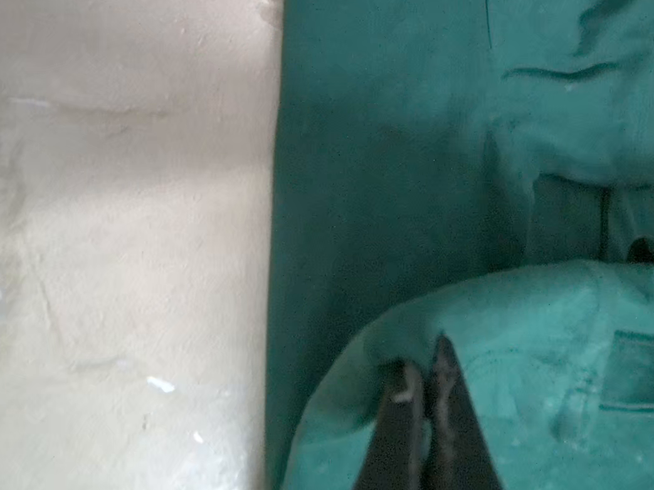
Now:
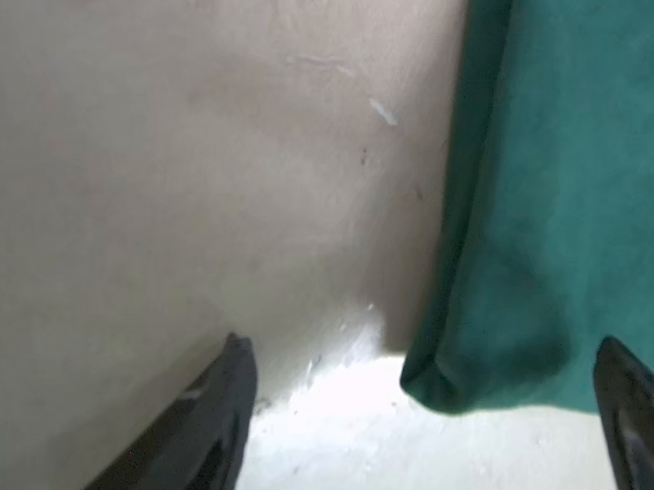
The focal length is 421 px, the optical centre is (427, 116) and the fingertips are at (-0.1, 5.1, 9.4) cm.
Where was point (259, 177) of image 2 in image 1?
[53, 462]
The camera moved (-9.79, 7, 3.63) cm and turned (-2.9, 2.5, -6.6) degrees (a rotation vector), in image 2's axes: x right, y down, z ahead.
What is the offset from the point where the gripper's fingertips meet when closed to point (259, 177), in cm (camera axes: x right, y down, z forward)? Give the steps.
Same point in image 1: (53, 462)
Lens distortion: small
Without the rotation = (53, 462) rotated by (2.9, -2.5, 6.6) degrees = (-3, 396)
Disparity in x = -3 - 259 = -262 px
Pixels from centre = -3 - 427 = -430 px
Depth = (focal length * move right - pixels from centre * move ahead) / disparity = (421 * (-9.79) - (-430) * 3.63) / (-262) = (-4121.59 - (-1560.9)) / (-262) = -2560.69 / (-262) = 9.8 cm
Right of the camera = (x - centre x) * depth / focal length = (259 - 427) * 9.8 / 421 = -3.9 cm
Down from the camera = (y - centre y) * depth / focal length = (177 - 116) * 9.8 / 421 = 1.4 cm
Offset = (right, down, depth) - fingertips = (-3.9, 1.4, 9.8) - (-0.1, 5.1, 9.4) = (-3.8, -3.7, 0.4) cm
Would closing now pinch that exact spot? no
